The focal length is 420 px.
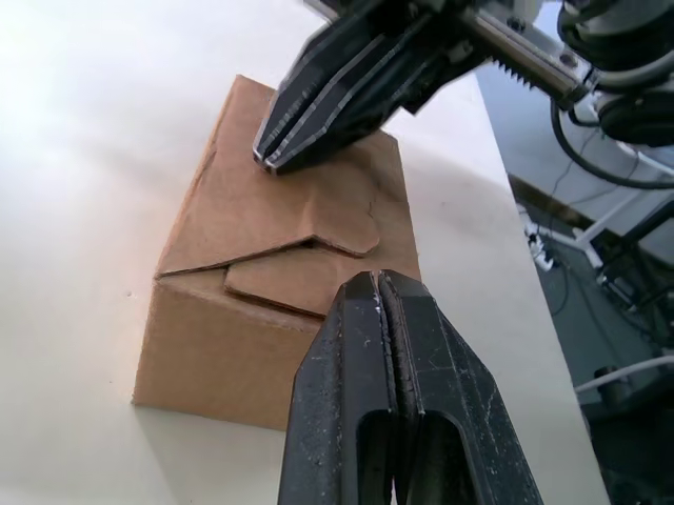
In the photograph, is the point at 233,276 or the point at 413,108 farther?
the point at 413,108

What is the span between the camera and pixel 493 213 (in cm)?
34.0

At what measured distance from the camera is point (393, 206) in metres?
0.14

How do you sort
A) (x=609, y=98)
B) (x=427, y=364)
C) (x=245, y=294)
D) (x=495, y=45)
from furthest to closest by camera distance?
(x=609, y=98) → (x=495, y=45) → (x=245, y=294) → (x=427, y=364)

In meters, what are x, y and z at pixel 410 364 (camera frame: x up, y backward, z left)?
(-0.017, -0.063, -0.011)

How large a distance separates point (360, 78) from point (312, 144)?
0.083 ft

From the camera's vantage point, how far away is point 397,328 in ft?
0.23

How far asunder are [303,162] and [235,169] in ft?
0.07

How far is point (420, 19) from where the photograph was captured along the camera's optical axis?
0.13 meters

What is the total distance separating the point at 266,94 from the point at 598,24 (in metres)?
0.19

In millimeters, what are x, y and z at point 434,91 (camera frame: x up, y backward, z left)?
(59, -152, -36)

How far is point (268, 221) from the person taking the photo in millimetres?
108

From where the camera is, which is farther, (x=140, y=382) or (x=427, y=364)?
(x=140, y=382)

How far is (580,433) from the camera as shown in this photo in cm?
21.5

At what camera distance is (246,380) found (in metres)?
0.12

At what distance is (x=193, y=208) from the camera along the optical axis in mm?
103

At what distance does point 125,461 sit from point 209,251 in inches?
3.06

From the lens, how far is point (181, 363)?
0.11m

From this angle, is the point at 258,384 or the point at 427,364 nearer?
the point at 427,364

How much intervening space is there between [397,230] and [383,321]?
6.3cm

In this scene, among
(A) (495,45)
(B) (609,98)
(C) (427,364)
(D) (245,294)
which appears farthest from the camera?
(B) (609,98)

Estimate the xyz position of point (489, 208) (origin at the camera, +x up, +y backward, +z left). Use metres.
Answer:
(0.036, -0.343, -0.126)

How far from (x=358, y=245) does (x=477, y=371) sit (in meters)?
0.06
